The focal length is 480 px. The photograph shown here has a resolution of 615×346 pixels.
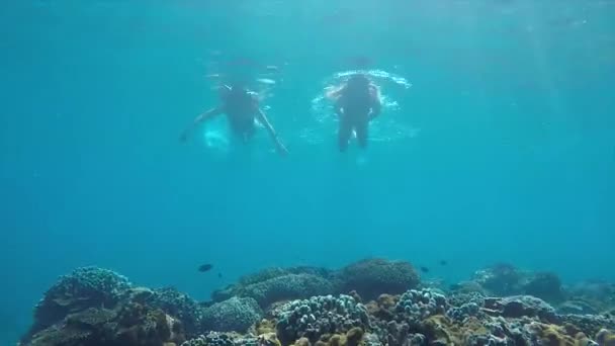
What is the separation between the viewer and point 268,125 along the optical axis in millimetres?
28203

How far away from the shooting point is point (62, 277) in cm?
1266

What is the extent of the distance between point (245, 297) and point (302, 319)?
6.82m

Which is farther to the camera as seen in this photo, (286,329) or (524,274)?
(524,274)

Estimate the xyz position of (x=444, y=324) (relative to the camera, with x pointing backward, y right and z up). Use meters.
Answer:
(-5.88, 1.68, -1.86)

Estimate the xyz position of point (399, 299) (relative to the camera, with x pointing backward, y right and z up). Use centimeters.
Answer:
(-702, 134, -186)

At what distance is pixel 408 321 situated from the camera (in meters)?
6.03

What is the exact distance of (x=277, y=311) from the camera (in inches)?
279

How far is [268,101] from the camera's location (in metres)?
35.6

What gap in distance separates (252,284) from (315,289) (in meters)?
2.02

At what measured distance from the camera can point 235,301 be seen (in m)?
11.7

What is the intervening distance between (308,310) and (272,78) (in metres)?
26.0

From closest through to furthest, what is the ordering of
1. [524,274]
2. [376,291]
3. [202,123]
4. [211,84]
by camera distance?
[376,291]
[524,274]
[211,84]
[202,123]

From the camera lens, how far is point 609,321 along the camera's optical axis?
806 centimetres

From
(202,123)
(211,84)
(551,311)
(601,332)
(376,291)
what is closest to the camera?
(601,332)

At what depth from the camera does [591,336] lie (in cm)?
711

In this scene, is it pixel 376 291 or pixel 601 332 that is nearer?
pixel 601 332

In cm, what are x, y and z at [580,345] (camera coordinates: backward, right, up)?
(-591, 336, -213)

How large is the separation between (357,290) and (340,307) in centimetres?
635

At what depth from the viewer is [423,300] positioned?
658 centimetres

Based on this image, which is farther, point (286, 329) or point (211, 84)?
point (211, 84)

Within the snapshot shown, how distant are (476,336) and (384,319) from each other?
1.47 m

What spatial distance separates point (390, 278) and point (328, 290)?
179 centimetres
